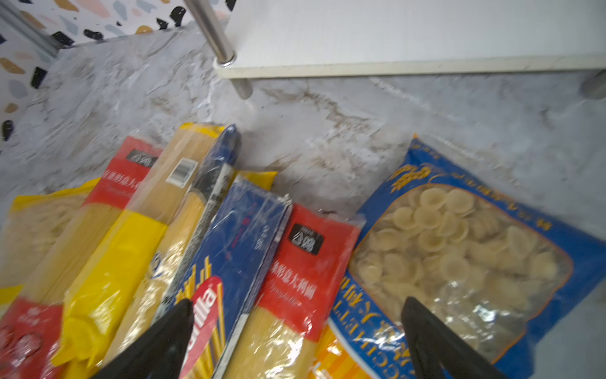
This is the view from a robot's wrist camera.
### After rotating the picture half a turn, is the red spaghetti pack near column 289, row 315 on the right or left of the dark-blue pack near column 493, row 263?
Right

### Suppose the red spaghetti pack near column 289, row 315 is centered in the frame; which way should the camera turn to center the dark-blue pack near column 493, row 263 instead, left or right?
Right

